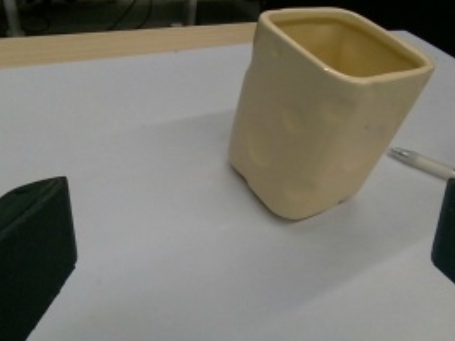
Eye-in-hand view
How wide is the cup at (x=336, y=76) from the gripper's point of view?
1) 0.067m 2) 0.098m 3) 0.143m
2)

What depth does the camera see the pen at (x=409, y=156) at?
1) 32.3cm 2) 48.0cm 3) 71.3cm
1)

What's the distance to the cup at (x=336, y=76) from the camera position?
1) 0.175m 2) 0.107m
1)

